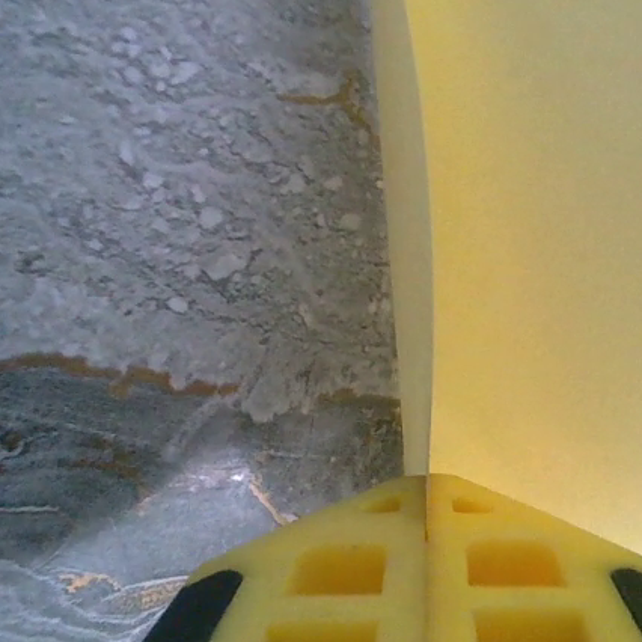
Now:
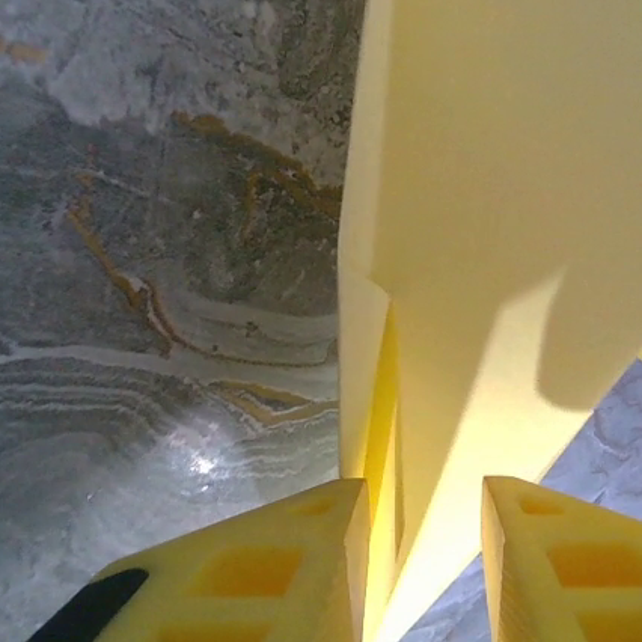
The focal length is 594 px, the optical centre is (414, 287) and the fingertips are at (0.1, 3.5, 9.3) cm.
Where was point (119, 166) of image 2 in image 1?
[283, 442]
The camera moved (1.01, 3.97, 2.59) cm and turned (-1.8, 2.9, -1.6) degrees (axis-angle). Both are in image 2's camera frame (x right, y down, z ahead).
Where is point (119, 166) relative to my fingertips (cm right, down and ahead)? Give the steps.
Match in image 1: (283, 442)
Lens distortion: small
Corrected for the turn = (283, 442) rotated by (1.8, -2.9, 1.6) degrees = (248, 420)
Parallax in y = 420 − 166 = 254 px
Pixels from centre = 420 − 287 = 133 px
Depth = (focal length × move down − pixels from centre × move ahead) ÷ parallax = (594 × 3.97 − 133 × 2.59) ÷ 254 = (2358.18 − 344.47) ÷ 254 = 2013.71 ÷ 254 = 7.9 cm
Right of the camera = (x − centre x) × depth ÷ focal length = (119 − 414) × 7.9 ÷ 594 = -3.9 cm
Down from the camera = (y − centre y) × depth ÷ focal length = (166 − 287) × 7.9 ÷ 594 = -1.6 cm
Offset = (right, down, depth) − fingertips = (-3.9, -1.6, 7.9) − (0.1, 3.5, 9.3) = (-4.0, -5.1, -1.4) cm
If I closed now, would that point be between the fingertips? no
